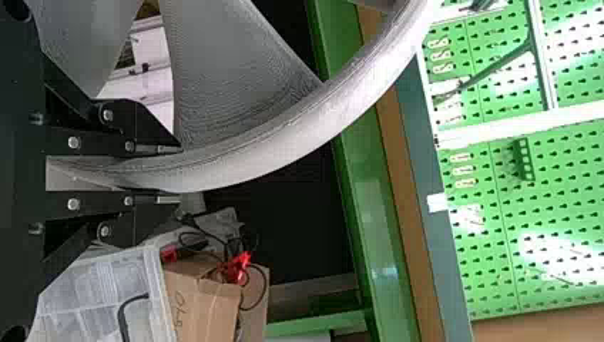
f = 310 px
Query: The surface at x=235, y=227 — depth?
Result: 122.8 centimeters
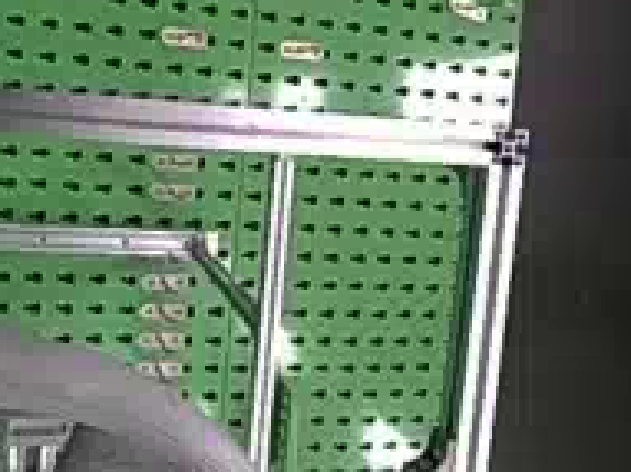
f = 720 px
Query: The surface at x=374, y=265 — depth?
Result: 129.2 centimeters
